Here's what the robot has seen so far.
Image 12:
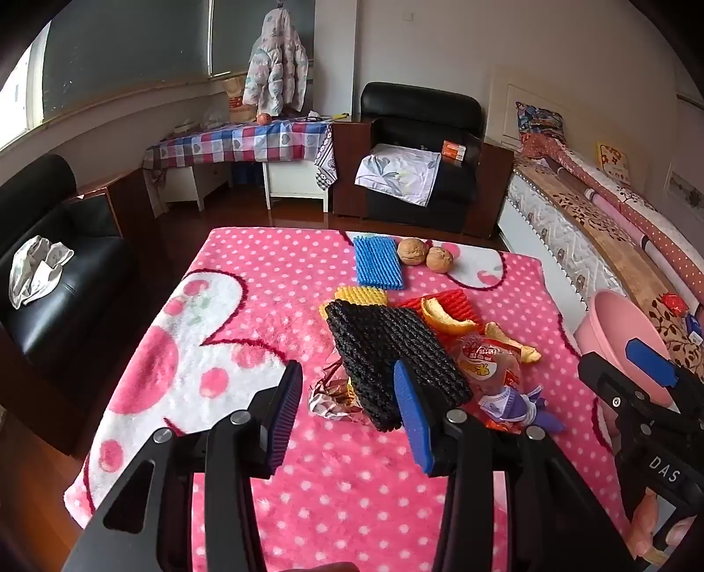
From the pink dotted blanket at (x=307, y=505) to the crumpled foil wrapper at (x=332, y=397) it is 8 centimetres.
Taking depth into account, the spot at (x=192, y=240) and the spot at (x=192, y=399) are 142 centimetres apart.
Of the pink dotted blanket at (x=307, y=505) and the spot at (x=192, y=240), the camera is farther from the spot at (x=192, y=240).
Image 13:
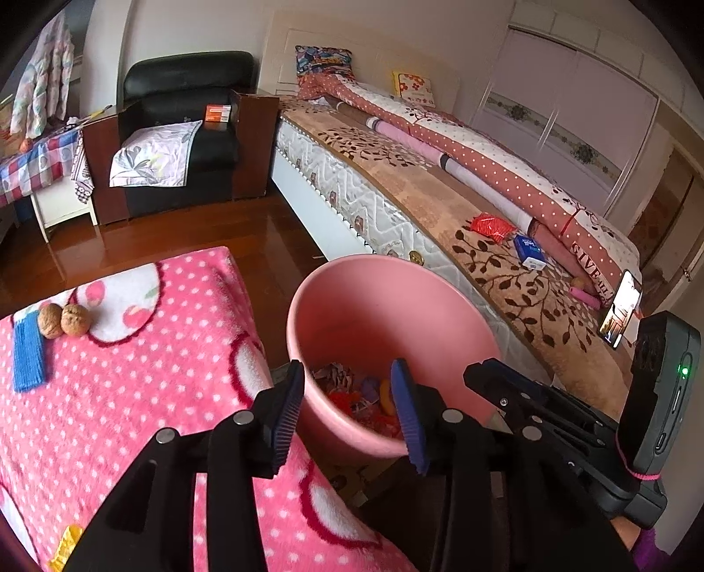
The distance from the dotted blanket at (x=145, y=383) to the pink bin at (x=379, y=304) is 29 centimetres.
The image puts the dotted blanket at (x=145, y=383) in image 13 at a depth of 18 centimetres.
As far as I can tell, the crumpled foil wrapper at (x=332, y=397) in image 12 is 19 centimetres from the camera.
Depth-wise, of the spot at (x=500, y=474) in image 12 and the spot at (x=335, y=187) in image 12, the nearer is the spot at (x=500, y=474) in image 12.
